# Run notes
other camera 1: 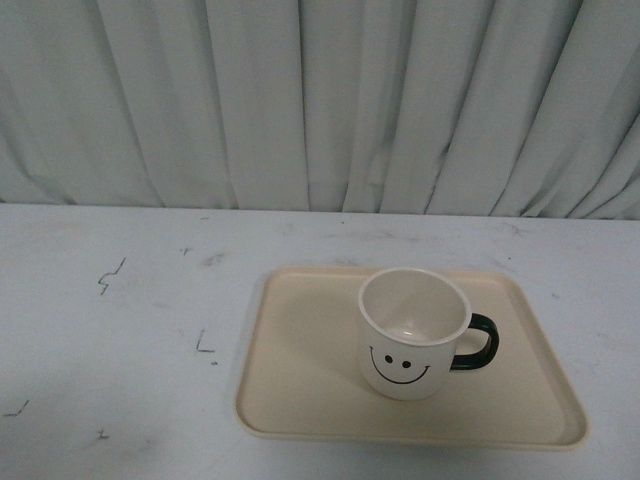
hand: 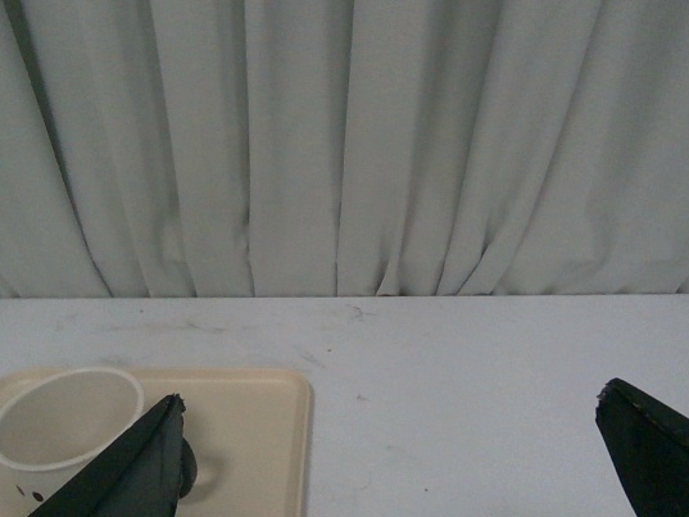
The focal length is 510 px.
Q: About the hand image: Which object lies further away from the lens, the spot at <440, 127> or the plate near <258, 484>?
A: the spot at <440, 127>
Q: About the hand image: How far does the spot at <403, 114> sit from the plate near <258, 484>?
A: 0.343 m
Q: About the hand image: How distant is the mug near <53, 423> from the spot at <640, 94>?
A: 0.588 m
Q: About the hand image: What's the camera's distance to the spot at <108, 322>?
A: 0.576 m
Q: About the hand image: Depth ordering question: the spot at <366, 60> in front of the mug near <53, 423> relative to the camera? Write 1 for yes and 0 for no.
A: 0
